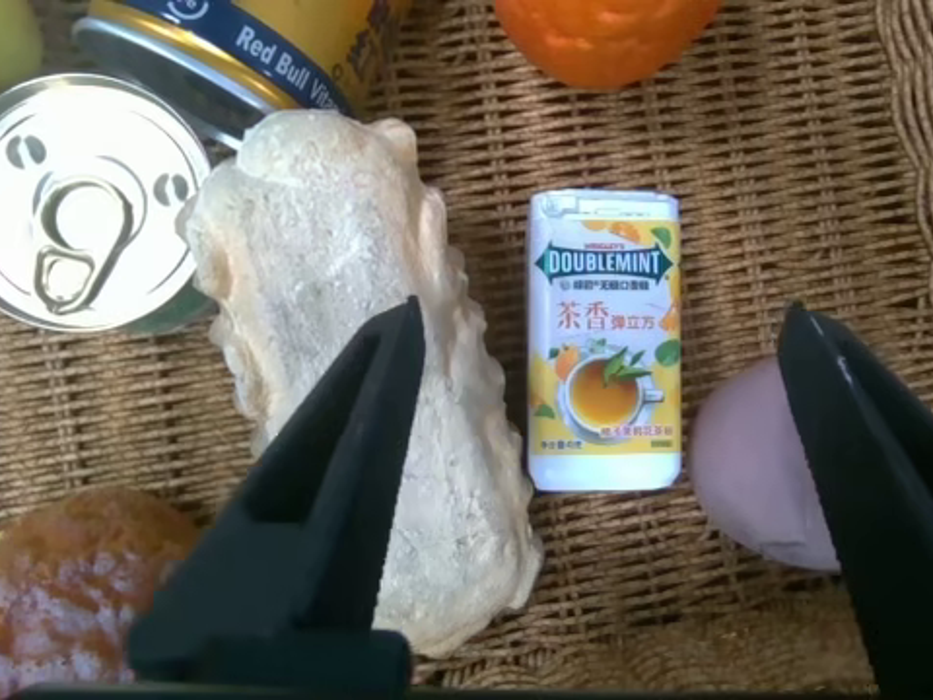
Is the white carton seen at column 605, row 335 more than 70 mm wide, edge to edge? Answer: no
Please, the length of the white carton seen at column 605, row 335? Answer: roughly 79 mm
